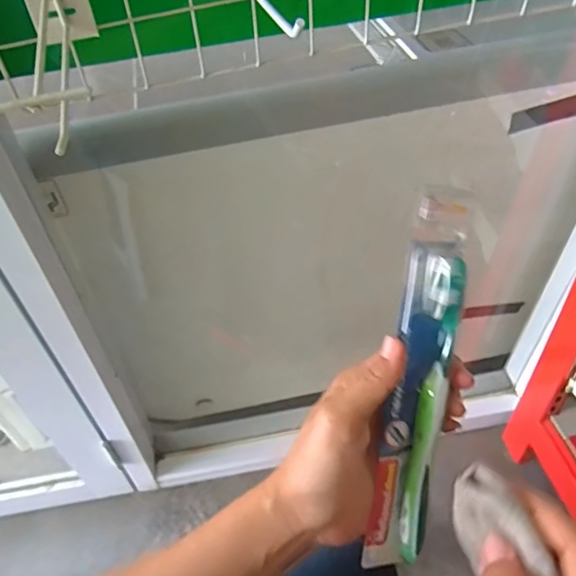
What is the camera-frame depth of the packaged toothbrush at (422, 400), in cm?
30.4
